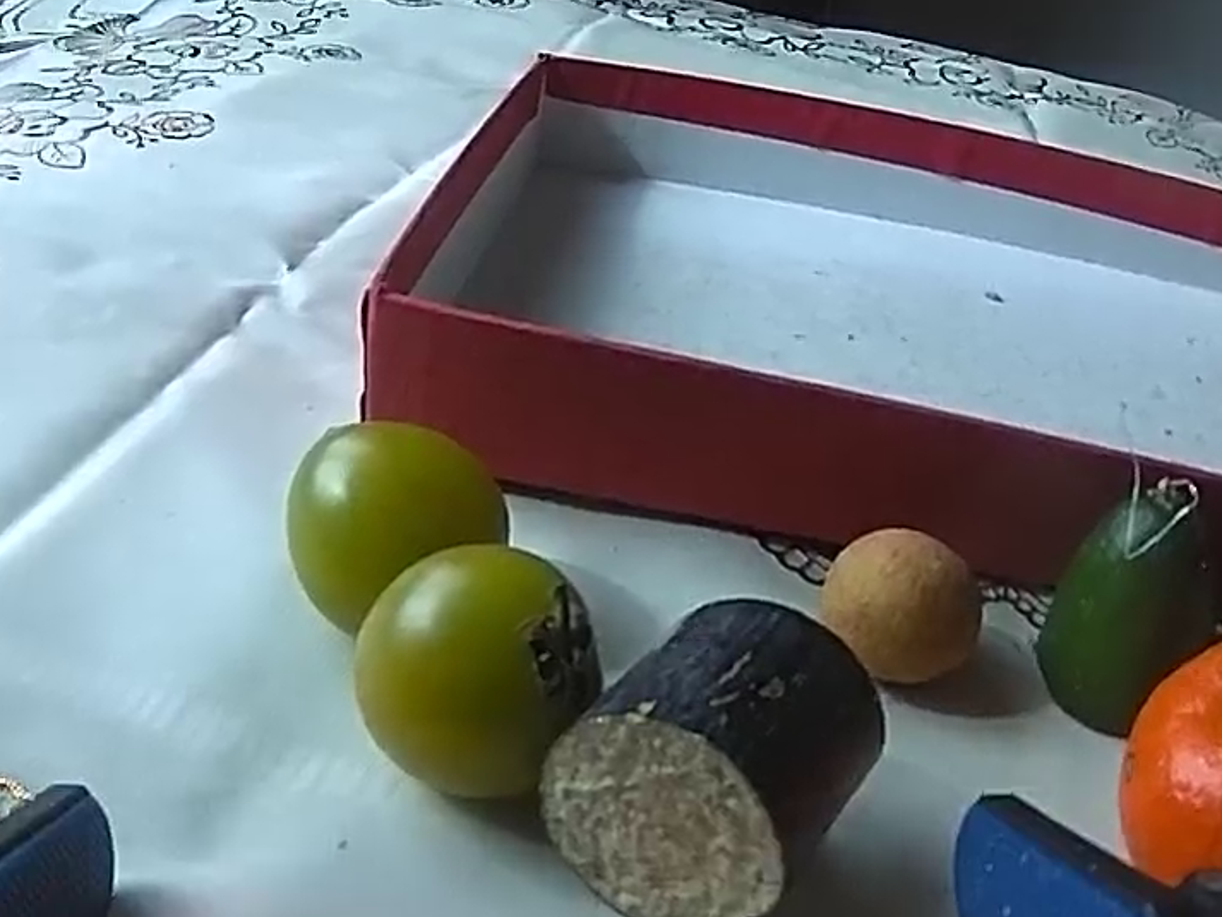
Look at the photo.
If your eyes travel down the frame, which of the small brown fruit @ [900, 595] or the dark cut cylinder @ [701, 782] is the final one they meet?
The dark cut cylinder
From the camera's angle, does the dark cut cylinder @ [701, 782] head right if it's pushed away from the small brown fruit @ [900, 595]?
No
Shove the small brown fruit @ [900, 595] away from the dark cut cylinder @ [701, 782]: does it go left or right in this picture?
Right
